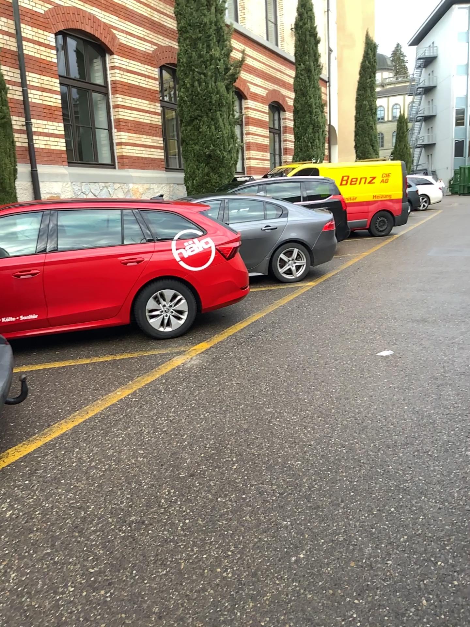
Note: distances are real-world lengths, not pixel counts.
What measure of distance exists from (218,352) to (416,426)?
206cm

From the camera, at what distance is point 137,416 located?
3.59 m

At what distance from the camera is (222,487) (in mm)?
2705

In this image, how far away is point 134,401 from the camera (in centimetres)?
383

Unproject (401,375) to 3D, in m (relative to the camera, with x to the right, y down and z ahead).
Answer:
(1.32, 0.54, 4.10)

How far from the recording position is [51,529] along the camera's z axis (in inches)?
95.6

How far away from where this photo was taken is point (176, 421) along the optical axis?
11.5ft

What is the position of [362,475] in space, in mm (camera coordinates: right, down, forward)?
(682, 895, 2764)

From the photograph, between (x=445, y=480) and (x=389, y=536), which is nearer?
(x=389, y=536)

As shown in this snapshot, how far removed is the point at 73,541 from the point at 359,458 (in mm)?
1563

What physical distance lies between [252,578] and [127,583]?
502 millimetres

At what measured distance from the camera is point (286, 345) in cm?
497

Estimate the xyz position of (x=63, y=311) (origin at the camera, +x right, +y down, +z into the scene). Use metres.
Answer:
(-1.63, 0.04, 4.98)

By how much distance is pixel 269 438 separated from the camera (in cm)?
321

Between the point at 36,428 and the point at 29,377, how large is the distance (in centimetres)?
96

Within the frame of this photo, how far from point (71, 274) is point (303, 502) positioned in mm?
3303

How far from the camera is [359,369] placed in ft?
14.0

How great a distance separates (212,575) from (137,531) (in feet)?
1.50

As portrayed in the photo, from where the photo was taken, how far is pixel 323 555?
2.19 metres
